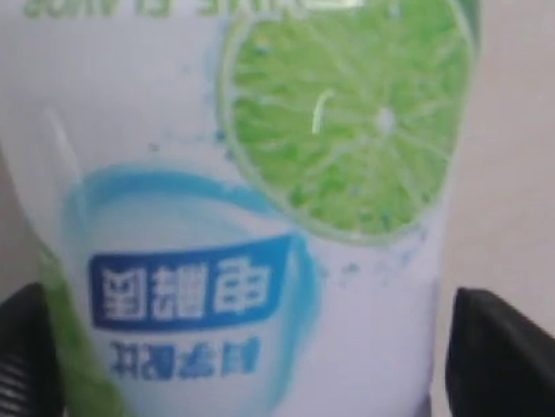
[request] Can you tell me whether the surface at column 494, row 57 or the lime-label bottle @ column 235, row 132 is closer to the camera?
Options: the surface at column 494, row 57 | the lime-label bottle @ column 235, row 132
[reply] the lime-label bottle @ column 235, row 132
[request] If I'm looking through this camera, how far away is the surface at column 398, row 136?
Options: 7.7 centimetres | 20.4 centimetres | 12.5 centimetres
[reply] 7.7 centimetres
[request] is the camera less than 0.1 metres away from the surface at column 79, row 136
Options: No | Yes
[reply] Yes
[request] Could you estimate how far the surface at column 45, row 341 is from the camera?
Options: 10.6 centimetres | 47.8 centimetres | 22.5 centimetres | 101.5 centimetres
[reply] 10.6 centimetres
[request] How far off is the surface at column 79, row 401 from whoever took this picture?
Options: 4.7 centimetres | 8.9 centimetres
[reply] 8.9 centimetres
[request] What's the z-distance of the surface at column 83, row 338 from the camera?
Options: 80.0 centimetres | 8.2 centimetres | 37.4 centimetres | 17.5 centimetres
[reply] 8.2 centimetres
